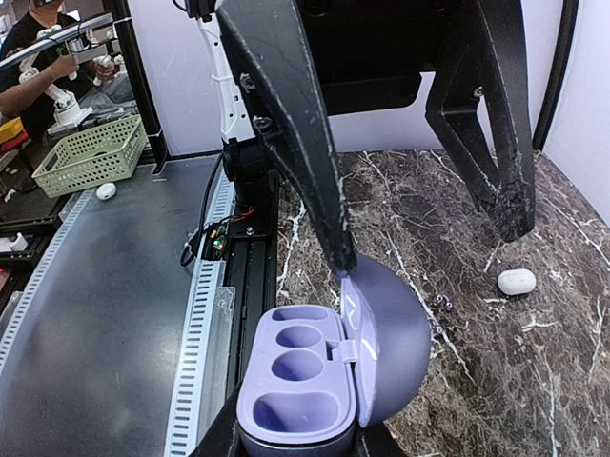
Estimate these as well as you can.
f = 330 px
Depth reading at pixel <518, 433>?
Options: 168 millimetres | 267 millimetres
267 millimetres
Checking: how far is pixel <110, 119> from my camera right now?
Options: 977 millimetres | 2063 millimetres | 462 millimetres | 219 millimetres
977 millimetres
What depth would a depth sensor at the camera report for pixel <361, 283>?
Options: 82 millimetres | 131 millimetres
82 millimetres
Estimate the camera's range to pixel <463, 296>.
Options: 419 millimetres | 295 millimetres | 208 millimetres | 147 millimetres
419 millimetres
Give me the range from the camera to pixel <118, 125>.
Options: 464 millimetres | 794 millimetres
794 millimetres
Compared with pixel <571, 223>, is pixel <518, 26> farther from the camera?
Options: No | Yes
No
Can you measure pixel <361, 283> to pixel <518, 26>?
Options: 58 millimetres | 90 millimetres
90 millimetres
